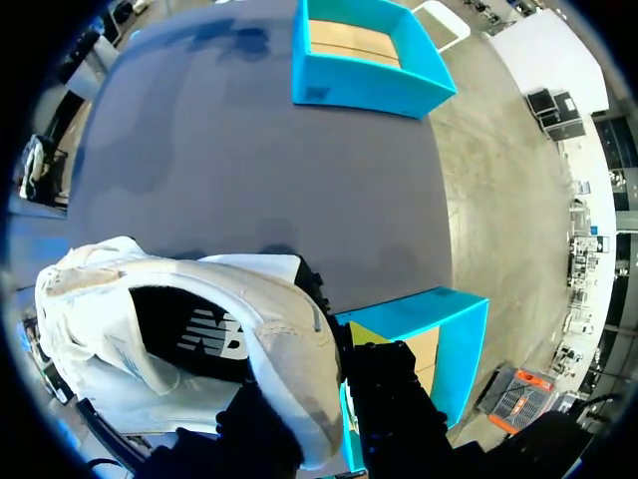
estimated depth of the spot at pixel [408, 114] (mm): 391
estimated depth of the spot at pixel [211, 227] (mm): 310
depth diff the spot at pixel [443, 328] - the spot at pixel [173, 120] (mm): 152
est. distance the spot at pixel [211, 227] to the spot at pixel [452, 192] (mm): 1643
